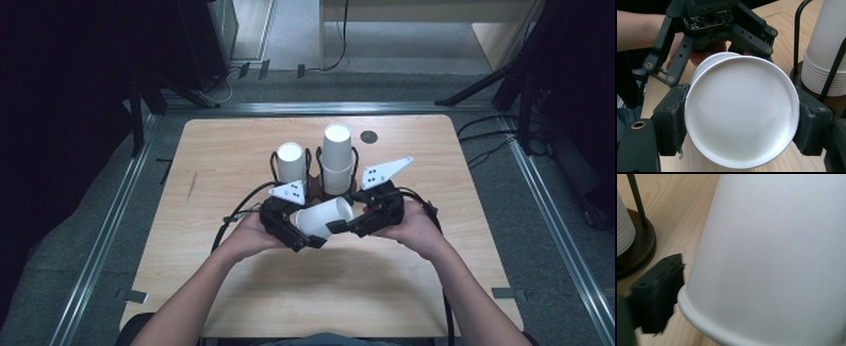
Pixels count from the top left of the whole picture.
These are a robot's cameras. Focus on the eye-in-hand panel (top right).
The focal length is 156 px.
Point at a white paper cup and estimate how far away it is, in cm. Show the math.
Pixel: (742, 114)
Opposite edges: (685, 102), (798, 122)
Size in the image = √((798 − 685)² + (122 − 102)²) = 115 px
Real size ≈ 5.7 cm
Distance from the camera = focal length × real size ÷ size in the image = 156 × 5.7 ÷ 115 = 7.7 cm
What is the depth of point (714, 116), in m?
0.080
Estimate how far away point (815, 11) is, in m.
0.399
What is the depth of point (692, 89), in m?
0.077
